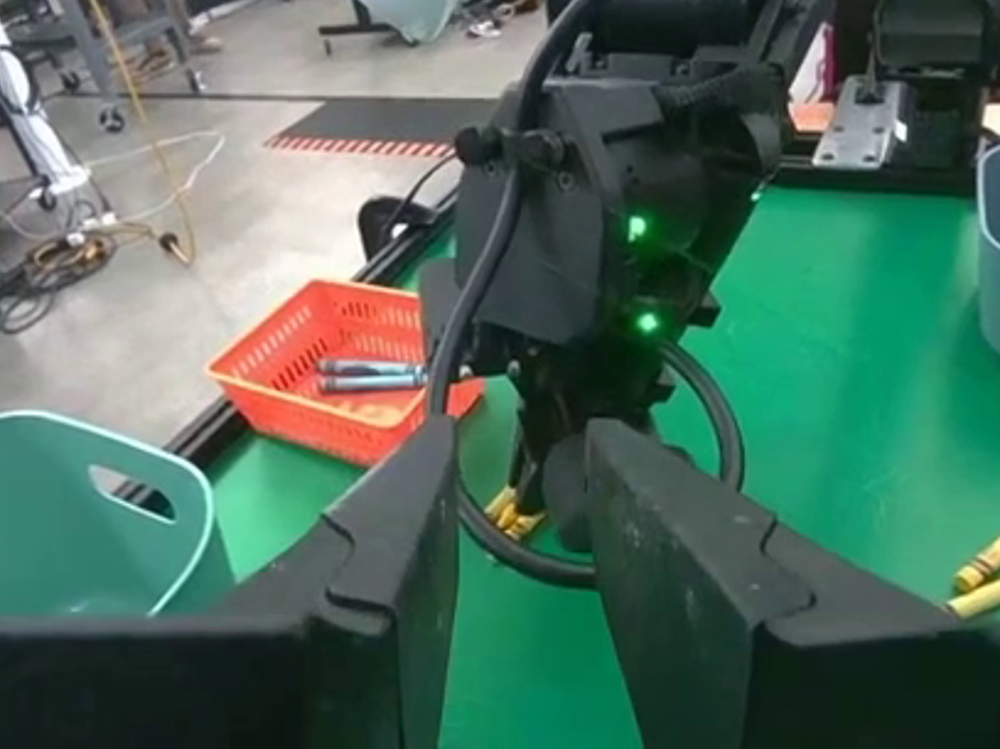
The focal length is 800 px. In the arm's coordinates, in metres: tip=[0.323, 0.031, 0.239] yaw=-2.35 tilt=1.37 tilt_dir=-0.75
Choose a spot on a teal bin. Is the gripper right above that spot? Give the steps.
Teal bin: pixel (47, 548)
Where the gripper would land: below the picture
Gap right in the picture ≈ -0.248 m
Gap up in the picture ≈ 0.191 m
Picture right, in the arm's axes = (cos(yaw), sin(yaw)) = (cos(-2.35), sin(-2.35)) = (-0.703, -0.711)
Picture up, in the arm's axes = (-sin(yaw), cos(yaw)) = (0.711, -0.703)
Move = gap right * picture right + gap up * picture up = -0.248 * (-0.703, -0.711) + 0.191 * (0.711, -0.703) = (0.310, 0.042) m
New position = tip + move = (0.323, 0.031) + (0.310, 0.042) = (0.633, 0.073) m
Length of the move = sqrt(0.310^2 + 0.042^2) = 0.313 m
Lined up (within 0.02 m)? 0.313 >= 0.02, so no
